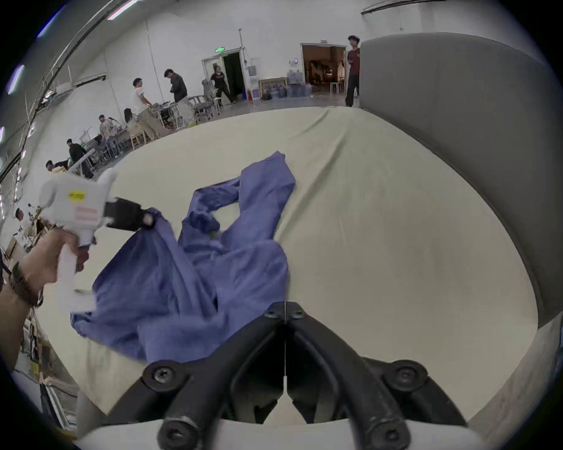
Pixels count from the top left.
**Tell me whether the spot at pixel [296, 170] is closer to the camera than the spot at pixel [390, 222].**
no

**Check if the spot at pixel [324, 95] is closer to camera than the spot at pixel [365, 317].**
no

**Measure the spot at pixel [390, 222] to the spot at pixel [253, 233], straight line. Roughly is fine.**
approximately 24 cm

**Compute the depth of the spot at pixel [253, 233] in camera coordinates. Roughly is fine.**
approximately 28 cm

